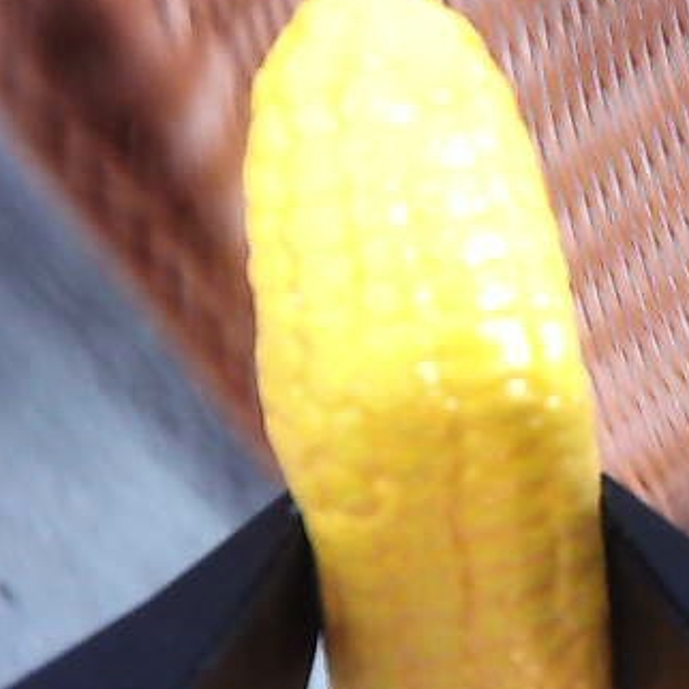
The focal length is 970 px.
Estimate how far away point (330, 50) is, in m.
0.10
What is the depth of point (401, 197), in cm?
10.0
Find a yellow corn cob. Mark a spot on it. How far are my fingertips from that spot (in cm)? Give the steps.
Where the fingertips would meet: pixel (456, 507), depth ≈ 13.3 cm
Yellow corn cob: pixel (429, 396), depth ≈ 9.7 cm
Ahead = object depth - fingertip depth = 9.7 - 13.3 = -3.6 cm
Right of the fingertips ≈ -0.3 cm
Down from the fingertips ≈ -1.8 cm
Distance = sqrt(ahead^2 + right^2 + down^2) = sqrt((-3.6)^2 + (-0.3)^2 + (-1.8)^2) = 4.0 cm
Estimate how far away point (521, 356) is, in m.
0.10
